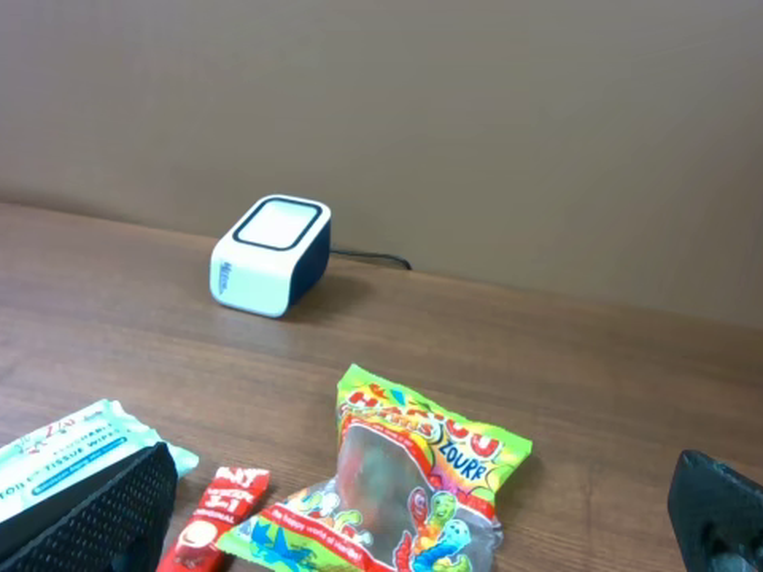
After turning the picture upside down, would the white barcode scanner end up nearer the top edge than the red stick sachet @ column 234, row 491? no
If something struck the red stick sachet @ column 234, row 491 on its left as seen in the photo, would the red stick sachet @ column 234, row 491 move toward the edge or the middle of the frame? the middle
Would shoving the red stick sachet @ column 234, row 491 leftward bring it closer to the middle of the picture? no
